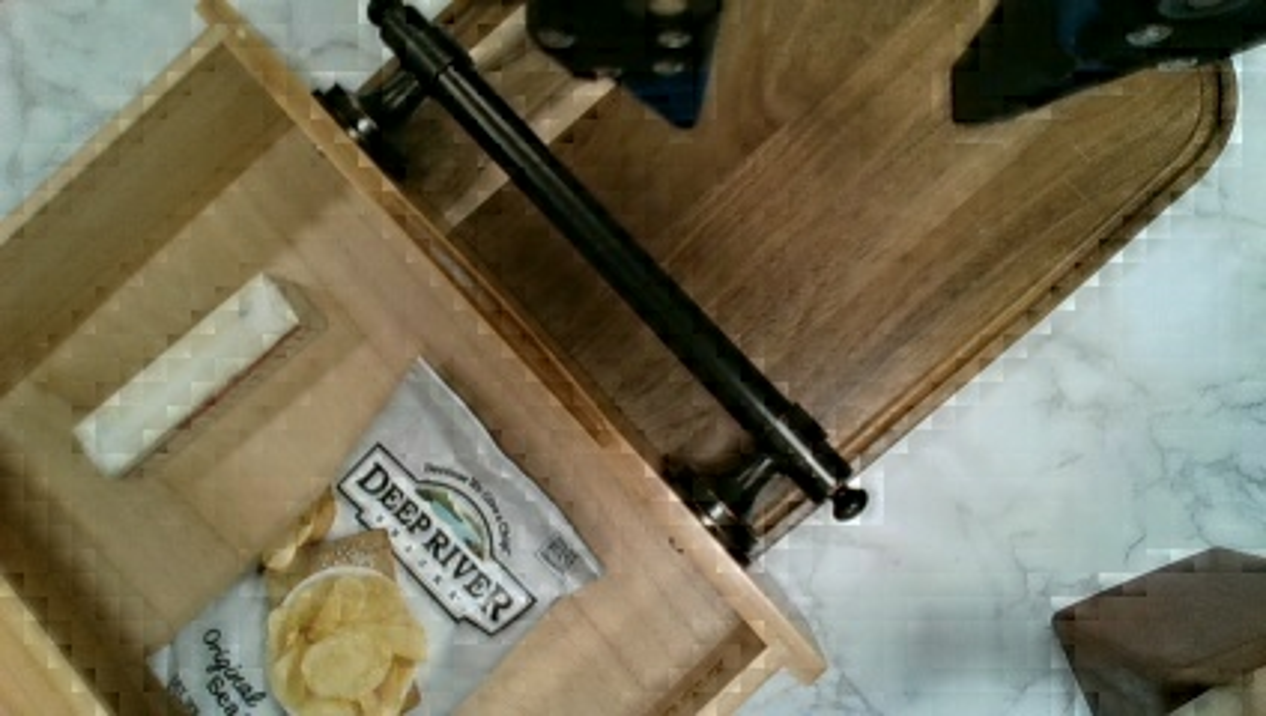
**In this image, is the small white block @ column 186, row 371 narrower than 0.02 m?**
no

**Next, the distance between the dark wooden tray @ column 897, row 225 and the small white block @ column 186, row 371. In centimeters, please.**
~33.5 cm

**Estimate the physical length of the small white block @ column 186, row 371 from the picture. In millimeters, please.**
It's about 112 mm long.

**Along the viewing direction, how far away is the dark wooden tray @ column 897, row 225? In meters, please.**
Approximately 0.441 m.

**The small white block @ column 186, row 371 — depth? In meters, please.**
0.417 m, roughly.

